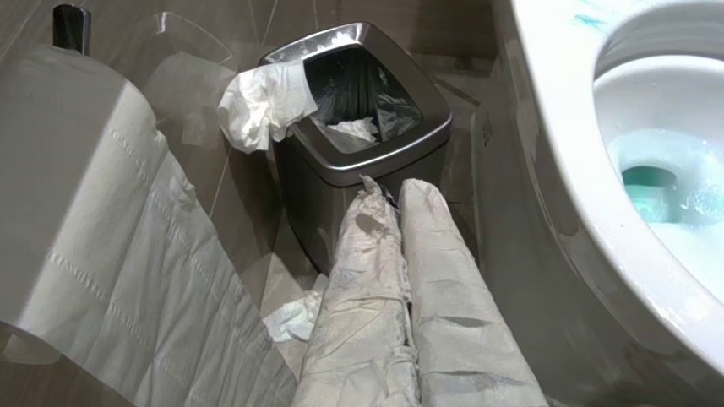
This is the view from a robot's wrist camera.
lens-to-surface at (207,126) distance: 56.8 centimeters
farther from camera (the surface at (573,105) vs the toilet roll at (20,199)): the surface at (573,105)
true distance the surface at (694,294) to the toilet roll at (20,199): 39.9 centimeters
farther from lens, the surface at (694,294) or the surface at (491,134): the surface at (491,134)
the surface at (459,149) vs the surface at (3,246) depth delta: 85.5 centimeters
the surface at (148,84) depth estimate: 43.2 centimeters
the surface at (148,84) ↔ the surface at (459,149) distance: 68.1 centimeters
